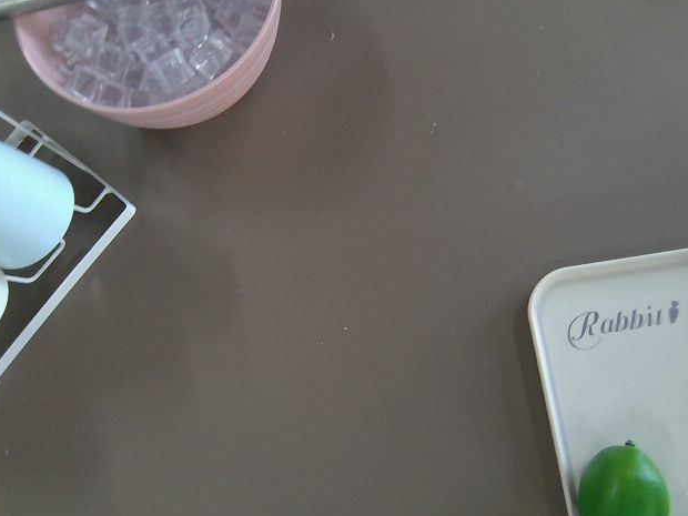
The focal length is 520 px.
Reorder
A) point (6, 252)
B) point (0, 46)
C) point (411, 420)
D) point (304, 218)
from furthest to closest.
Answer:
point (0, 46) → point (304, 218) → point (411, 420) → point (6, 252)

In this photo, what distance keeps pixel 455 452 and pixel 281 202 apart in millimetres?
239

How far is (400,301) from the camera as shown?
41.0 cm

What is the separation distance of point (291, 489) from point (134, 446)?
0.127 metres

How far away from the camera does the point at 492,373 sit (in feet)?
1.297

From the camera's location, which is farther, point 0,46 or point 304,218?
point 0,46

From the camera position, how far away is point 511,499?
1.240 ft

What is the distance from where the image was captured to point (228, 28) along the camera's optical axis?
395 millimetres

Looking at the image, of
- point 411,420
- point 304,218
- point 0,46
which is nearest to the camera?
point 411,420

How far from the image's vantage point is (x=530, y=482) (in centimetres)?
37.9

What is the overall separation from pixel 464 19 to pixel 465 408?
12.97 inches

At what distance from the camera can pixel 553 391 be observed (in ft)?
1.270

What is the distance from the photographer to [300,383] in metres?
0.403

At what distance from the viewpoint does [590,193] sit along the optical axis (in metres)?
0.417

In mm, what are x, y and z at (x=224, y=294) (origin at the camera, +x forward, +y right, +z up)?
(420, -97, -30)

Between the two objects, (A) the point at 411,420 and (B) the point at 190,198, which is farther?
(B) the point at 190,198

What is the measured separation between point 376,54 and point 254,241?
19.5 cm

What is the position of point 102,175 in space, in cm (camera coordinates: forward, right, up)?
(44.6, -20.9, 7.1)

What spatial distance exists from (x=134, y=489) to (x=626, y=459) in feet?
1.169

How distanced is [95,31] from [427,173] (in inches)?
11.13

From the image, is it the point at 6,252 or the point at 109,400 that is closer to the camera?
the point at 6,252

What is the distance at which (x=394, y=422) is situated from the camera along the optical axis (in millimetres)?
393

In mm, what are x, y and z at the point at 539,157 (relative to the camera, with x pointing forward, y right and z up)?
(425, 161, 83)
